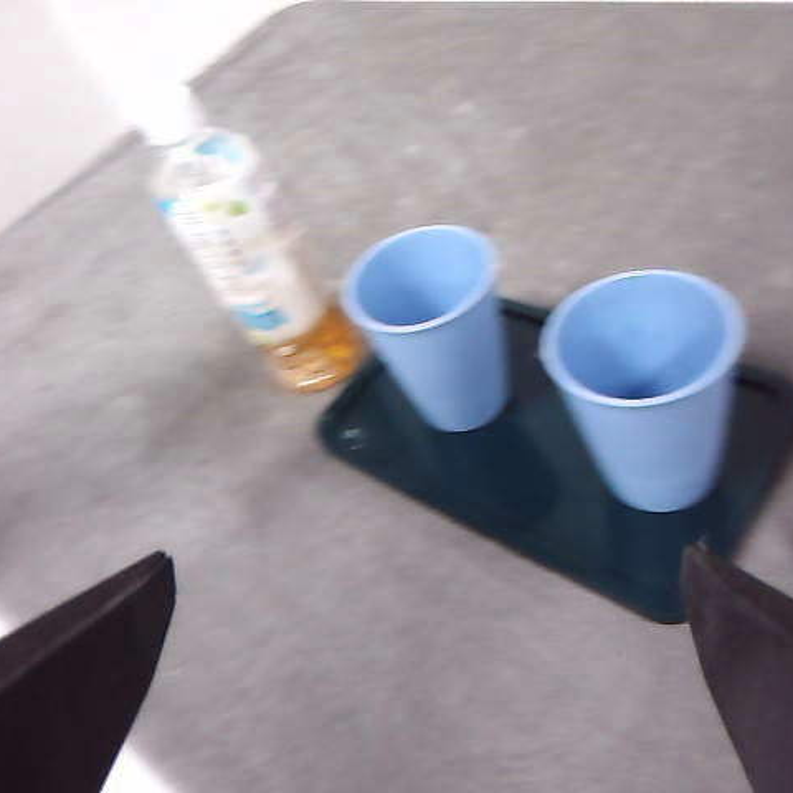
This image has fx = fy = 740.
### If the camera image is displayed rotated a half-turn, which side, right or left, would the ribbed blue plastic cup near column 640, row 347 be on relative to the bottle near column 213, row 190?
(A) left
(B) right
(A) left

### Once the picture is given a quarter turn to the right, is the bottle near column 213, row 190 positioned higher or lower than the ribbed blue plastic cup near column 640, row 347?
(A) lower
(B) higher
(B) higher

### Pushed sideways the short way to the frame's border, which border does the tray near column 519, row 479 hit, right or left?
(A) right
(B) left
(A) right

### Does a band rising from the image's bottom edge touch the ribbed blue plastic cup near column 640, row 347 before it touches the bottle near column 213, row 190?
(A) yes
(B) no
(A) yes

